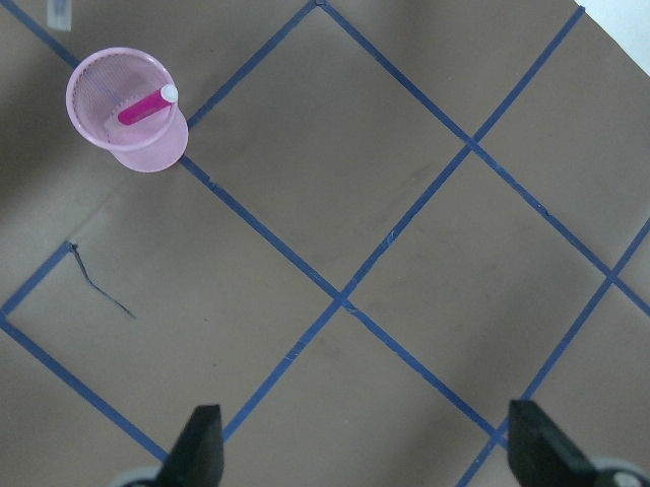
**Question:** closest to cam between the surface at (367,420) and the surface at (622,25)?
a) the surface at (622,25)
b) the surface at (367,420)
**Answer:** b

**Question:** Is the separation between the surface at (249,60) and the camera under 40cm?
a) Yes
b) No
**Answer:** b

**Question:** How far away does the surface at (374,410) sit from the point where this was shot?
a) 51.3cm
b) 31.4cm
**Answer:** a

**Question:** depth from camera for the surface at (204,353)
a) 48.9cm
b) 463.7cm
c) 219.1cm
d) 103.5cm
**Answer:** a

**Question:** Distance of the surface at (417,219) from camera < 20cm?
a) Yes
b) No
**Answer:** b

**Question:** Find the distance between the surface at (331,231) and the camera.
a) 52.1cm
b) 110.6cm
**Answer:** a

